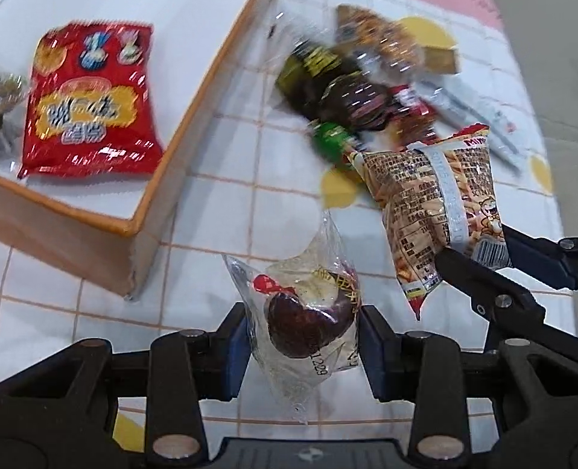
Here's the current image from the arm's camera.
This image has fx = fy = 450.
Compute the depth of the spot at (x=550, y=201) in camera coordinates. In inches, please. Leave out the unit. 15.2
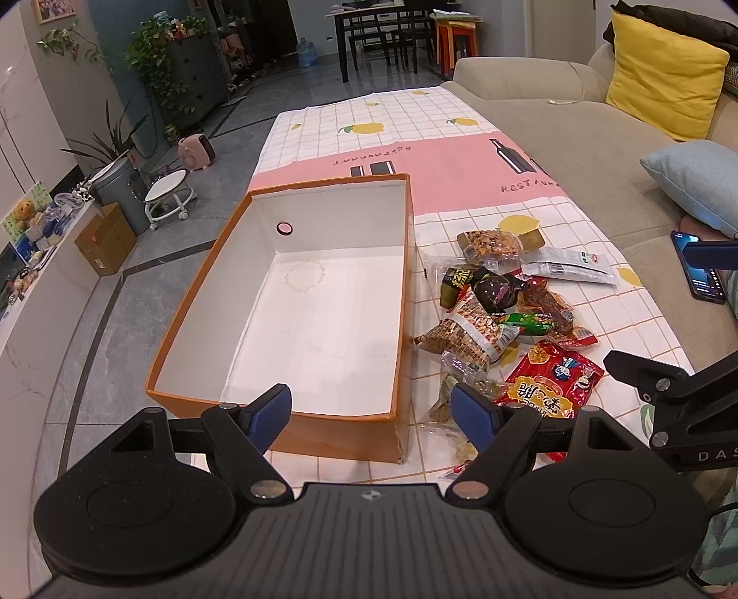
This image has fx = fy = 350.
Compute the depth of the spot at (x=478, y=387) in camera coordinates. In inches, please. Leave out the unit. 10.9
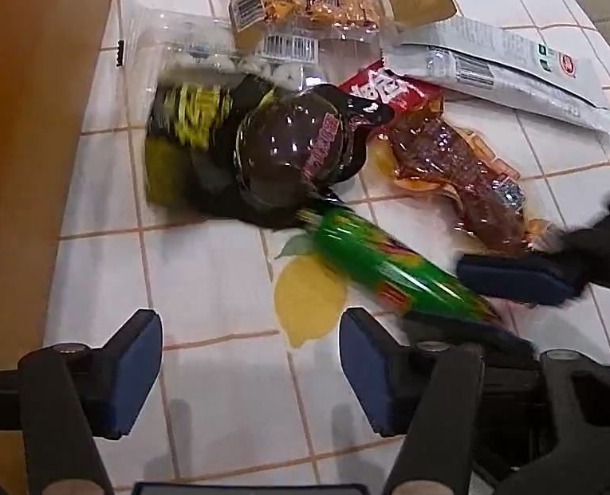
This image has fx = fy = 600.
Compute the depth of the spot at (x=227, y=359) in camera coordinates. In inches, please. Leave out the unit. 8.4
